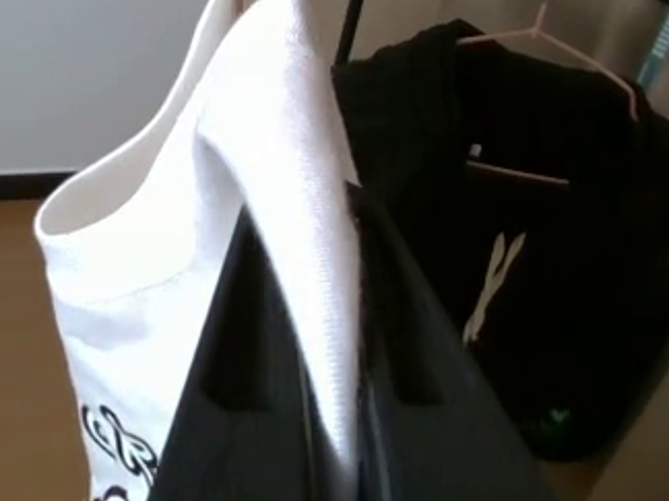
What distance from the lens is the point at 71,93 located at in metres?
1.79

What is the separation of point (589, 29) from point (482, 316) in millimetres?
358

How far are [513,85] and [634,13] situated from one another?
7.88 inches

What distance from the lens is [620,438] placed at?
81.7 cm

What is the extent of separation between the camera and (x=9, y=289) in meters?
1.59

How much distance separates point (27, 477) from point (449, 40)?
1102 mm

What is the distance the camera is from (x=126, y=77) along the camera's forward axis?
1822 millimetres

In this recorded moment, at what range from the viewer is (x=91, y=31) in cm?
171.6

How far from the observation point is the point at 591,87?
64.3 centimetres

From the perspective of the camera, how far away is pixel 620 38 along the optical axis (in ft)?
2.44

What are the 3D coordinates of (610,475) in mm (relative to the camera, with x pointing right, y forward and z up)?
(330, 841, -270)

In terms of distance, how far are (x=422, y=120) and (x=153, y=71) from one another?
1408 mm

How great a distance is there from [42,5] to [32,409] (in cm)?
102.2

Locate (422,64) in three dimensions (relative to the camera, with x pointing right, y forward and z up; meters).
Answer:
(0.082, 0.630, 0.175)

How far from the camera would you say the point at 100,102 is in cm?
184.0

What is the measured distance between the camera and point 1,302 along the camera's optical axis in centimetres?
155.0

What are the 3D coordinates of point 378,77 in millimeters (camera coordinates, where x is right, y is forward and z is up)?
(42, 637, 166)
